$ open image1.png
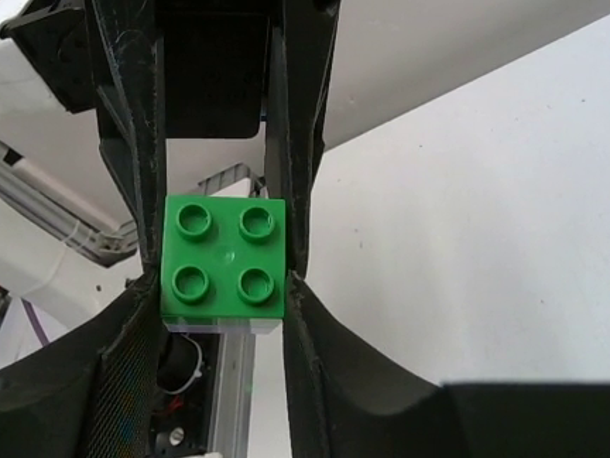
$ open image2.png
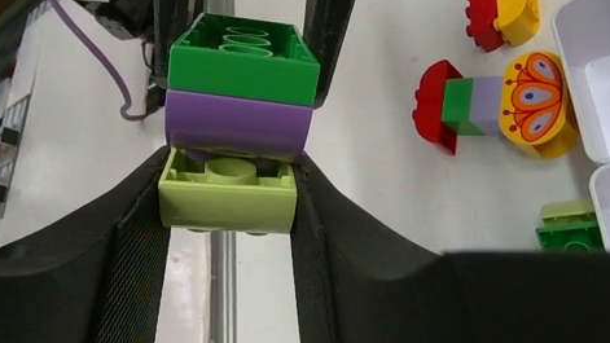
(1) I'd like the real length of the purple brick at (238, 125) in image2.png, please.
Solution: 31 millimeters, roughly.
